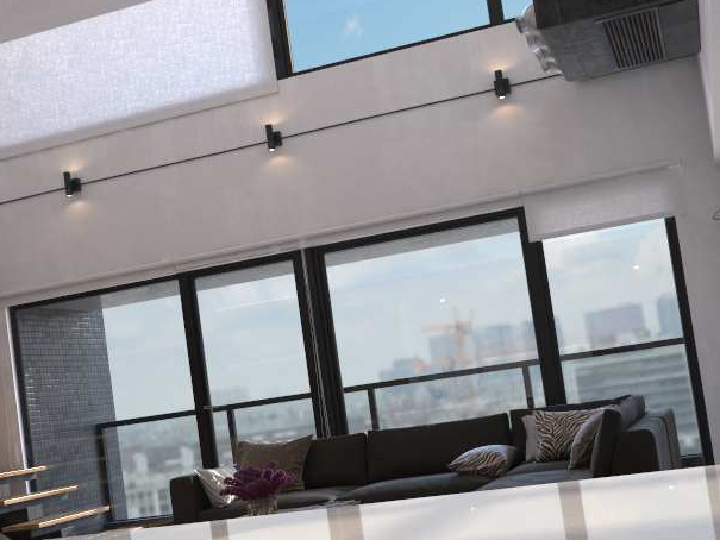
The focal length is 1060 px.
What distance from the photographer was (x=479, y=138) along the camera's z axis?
24.0 feet

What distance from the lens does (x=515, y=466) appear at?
21.7ft

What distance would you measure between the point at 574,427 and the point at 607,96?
230cm

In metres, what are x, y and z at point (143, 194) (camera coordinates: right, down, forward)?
(-1.65, -0.57, 8.13)

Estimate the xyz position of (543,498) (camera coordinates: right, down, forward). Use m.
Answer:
(0.25, 0.32, 1.44)

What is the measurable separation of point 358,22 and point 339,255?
168 centimetres

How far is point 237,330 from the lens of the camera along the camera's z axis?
25.9 ft

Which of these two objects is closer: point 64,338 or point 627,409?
point 627,409

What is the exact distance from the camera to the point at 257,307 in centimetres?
785

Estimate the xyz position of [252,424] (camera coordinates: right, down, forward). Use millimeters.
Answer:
(-795, 1144, 7786)

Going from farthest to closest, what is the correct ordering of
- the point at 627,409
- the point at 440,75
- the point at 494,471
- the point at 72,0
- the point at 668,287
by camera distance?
the point at 440,75, the point at 668,287, the point at 494,471, the point at 627,409, the point at 72,0

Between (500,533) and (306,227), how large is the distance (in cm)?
656

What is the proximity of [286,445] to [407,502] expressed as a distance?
538 centimetres

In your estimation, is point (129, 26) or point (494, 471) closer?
point (494, 471)

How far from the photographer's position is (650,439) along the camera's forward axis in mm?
4673

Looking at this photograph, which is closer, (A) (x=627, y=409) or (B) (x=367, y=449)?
(A) (x=627, y=409)

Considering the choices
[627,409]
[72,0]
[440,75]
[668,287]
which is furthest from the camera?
[440,75]

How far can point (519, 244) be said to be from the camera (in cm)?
724

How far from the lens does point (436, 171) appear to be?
739 cm

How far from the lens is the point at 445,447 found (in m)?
6.67

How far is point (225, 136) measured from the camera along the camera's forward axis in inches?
313

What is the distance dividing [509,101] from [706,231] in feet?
5.16

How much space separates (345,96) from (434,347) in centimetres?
191
